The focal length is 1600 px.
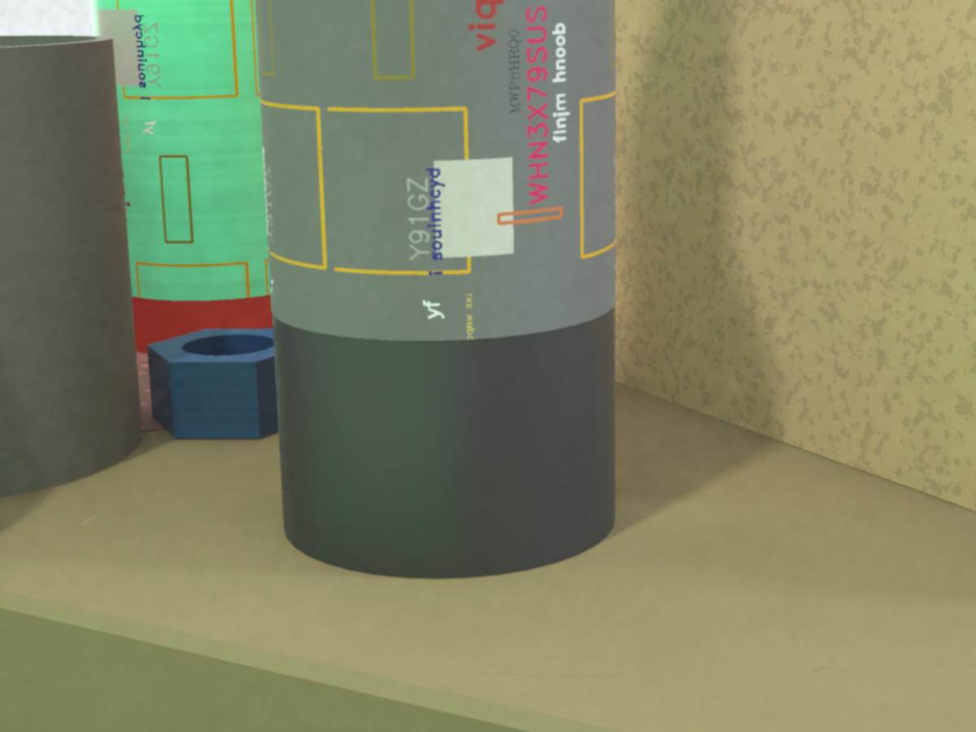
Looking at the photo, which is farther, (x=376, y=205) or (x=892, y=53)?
(x=892, y=53)

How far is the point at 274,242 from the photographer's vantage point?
0.27 meters

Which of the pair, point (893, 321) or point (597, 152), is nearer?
point (597, 152)

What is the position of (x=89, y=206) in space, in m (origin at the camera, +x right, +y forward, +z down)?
(-0.078, 0.312, -0.031)

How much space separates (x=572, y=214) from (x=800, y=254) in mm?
80

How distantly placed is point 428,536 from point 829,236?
0.11 meters

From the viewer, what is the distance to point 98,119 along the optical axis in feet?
1.03

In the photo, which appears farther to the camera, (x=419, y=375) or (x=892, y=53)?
(x=892, y=53)

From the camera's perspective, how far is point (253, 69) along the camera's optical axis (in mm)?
403

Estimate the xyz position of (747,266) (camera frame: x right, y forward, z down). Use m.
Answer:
(0.054, 0.334, -0.021)

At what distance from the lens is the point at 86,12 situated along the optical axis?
4.51m

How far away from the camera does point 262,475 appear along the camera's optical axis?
318 mm

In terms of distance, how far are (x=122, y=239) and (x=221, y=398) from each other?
0.04m

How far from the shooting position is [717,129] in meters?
0.34

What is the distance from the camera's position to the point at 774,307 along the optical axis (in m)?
0.33

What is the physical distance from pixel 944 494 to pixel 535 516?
0.08 metres

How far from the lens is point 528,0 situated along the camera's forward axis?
24.3 centimetres

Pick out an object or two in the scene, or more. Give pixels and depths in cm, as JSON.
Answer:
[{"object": "nut", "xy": [215, 384], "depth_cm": 33.9}]
